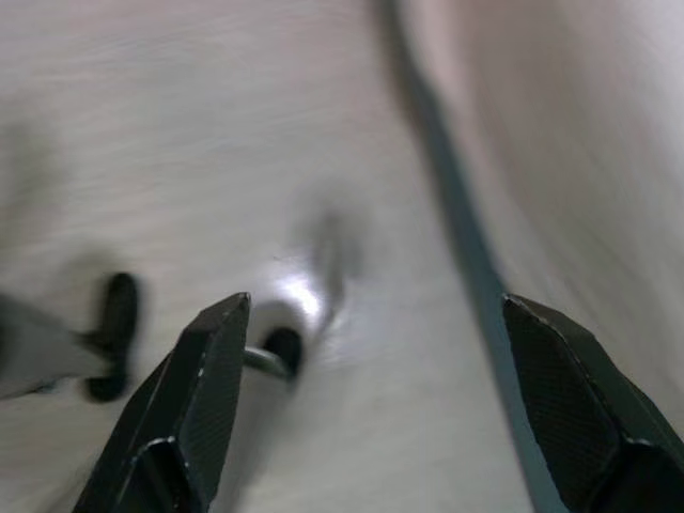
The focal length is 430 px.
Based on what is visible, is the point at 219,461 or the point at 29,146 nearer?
the point at 219,461

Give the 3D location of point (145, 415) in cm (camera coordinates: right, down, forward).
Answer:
(-3.2, 2.7, 7.0)

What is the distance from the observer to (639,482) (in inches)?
2.61

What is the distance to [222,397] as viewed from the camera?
84 mm

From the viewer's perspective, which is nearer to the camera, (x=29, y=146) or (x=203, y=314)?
(x=203, y=314)

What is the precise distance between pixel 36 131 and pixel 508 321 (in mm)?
987

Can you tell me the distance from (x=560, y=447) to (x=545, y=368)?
15 mm

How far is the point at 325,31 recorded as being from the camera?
0.819m

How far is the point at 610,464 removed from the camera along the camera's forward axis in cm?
6.8

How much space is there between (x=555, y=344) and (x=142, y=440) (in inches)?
2.97

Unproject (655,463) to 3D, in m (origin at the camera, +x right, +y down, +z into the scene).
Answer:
(0.047, 0.032, 0.064)

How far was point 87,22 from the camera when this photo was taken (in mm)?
848

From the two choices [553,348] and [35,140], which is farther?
[35,140]

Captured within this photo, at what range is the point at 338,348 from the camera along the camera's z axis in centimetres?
66.7

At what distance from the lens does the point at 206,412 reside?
0.077 meters

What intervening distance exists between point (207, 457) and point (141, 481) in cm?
1.4

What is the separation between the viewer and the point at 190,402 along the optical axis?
72 mm

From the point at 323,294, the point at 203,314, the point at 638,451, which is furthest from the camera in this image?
the point at 323,294

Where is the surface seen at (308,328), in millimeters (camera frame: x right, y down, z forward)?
(-50, 119, 660)

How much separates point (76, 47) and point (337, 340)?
0.763 m

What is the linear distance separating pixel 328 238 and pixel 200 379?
2.022ft

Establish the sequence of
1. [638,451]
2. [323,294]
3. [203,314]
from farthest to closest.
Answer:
[323,294] > [203,314] > [638,451]

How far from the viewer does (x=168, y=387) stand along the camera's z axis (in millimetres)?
75
